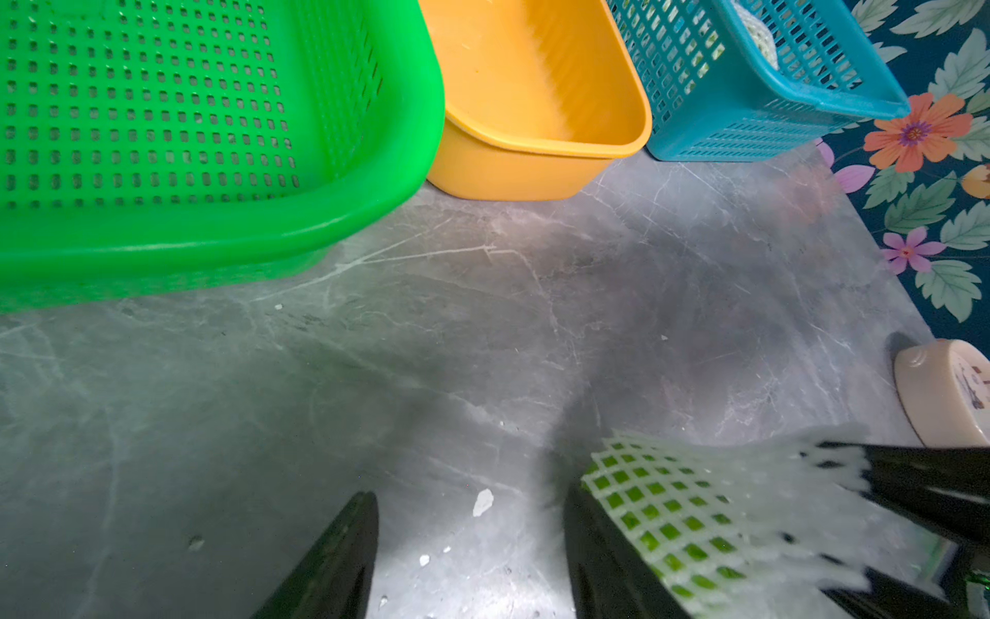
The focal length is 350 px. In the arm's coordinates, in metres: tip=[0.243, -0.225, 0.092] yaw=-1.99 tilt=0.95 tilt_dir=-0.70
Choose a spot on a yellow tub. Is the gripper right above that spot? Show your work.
Yellow tub: pixel (548, 106)
Going straight down, the gripper lands at: (418, 495)
Offset right in the image ≈ 0.088 m
Offset up in the image ≈ 0.274 m
Image right, in the arm's axes = (cos(yaw), sin(yaw)) = (cos(-1.99), sin(-1.99)) = (-0.407, -0.913)
Image up, in the arm's axes = (-sin(yaw), cos(yaw)) = (0.913, -0.407)
Move = offset right × image right + offset up × image up = 0.088 × (-0.407, -0.913) + 0.274 × (0.913, -0.407) = (0.214, -0.192) m
New position = tip + move = (0.243, -0.225) + (0.214, -0.192) = (0.457, -0.417) m
Distance to move = √(0.214² + (-0.192)²) = 0.288 m
Lined up (within 0.02 m)? 0.288 ≥ 0.02, so no
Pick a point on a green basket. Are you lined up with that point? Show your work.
Green basket: pixel (218, 132)
Going straight down, the gripper lands at: (418, 495)
Offset right in the image ≈ -0.119 m
Offset up in the image ≈ 0.162 m
Image right, in the arm's axes = (cos(yaw), sin(yaw)) = (cos(-1.99), sin(-1.99)) = (-0.407, -0.913)
Image up, in the arm's axes = (-sin(yaw), cos(yaw)) = (0.913, -0.407)
Move = offset right × image right + offset up × image up = -0.119 × (-0.407, -0.913) + 0.162 × (0.913, -0.407) = (0.196, 0.043) m
New position = tip + move = (0.243, -0.225) + (0.196, 0.043) = (0.439, -0.182) m
Distance to move = √(0.196² + 0.043²) = 0.201 m
Lined up (within 0.02 m)? 0.201 ≥ 0.02, so no
